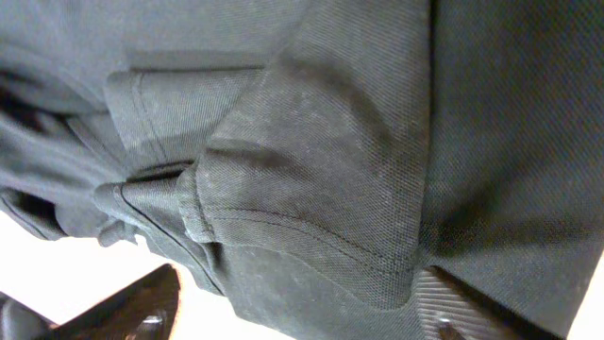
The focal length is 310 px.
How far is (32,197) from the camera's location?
0.22 metres

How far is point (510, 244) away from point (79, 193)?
237mm

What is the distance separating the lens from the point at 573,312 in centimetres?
11.8

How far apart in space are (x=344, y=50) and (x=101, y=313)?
0.10 m

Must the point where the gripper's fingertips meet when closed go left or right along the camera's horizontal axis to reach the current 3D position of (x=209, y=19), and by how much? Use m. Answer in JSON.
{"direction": "left", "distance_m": 0.037}

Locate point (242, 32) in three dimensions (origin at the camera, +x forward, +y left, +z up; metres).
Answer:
(0.125, 0.023, 0.056)

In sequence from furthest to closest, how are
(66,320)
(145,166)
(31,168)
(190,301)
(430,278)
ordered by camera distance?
(66,320)
(190,301)
(31,168)
(145,166)
(430,278)

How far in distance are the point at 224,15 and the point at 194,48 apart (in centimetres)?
2.3

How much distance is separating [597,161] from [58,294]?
0.61m

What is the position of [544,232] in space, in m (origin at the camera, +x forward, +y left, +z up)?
(0.104, -0.084, -0.022)

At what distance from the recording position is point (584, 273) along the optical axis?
0.355ft

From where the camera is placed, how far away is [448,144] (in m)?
0.11

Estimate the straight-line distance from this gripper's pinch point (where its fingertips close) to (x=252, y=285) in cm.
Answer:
9.9

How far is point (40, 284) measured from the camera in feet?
1.56

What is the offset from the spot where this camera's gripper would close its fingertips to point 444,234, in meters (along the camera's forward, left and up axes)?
(0.024, -0.056, 0.009)

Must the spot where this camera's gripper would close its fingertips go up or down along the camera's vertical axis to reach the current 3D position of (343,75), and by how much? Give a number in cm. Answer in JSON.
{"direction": "up", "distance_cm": 6.6}

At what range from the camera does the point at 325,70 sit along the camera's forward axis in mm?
103

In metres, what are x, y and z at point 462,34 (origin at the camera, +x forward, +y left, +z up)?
(0.091, -0.049, 0.040)

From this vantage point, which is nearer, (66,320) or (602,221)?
(602,221)

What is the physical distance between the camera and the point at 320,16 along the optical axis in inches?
4.11

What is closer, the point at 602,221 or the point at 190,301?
the point at 602,221

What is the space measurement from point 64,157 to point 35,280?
0.45m

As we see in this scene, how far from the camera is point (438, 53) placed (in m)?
0.10

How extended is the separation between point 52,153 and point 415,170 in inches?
7.92

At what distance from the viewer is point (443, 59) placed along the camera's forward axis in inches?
3.76

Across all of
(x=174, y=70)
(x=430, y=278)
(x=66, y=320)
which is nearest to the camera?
(x=430, y=278)
